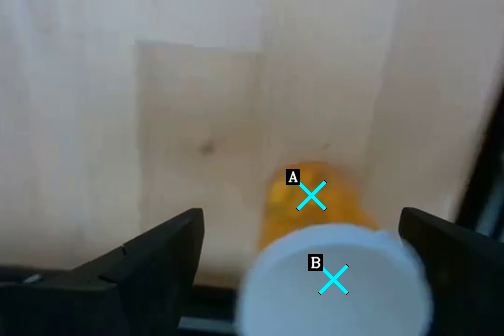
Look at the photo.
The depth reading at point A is 11.9 cm.
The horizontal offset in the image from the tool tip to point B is 0.4 cm right.
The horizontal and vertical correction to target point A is 0.6 cm right and 0.6 cm up.
